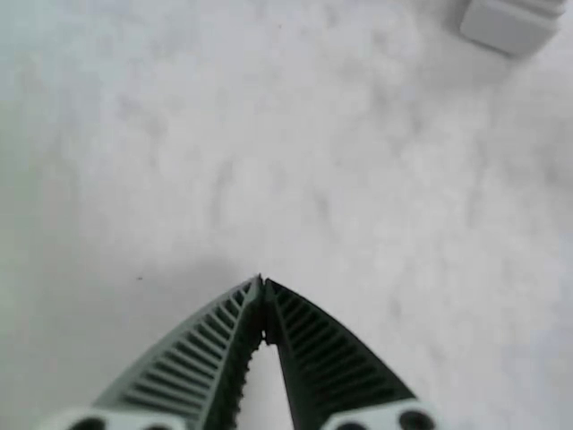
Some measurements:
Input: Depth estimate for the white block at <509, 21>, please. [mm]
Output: Close to 126mm.
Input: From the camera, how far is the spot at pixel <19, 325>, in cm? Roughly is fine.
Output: Approximately 13cm.
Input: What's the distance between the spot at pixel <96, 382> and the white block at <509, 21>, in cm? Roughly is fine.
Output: approx 17cm
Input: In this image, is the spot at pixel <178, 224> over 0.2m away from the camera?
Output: No
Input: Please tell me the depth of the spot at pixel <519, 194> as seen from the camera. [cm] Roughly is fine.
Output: Looks like 13cm.
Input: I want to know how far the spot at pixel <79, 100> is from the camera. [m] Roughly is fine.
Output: Somewhere near 0.13m.
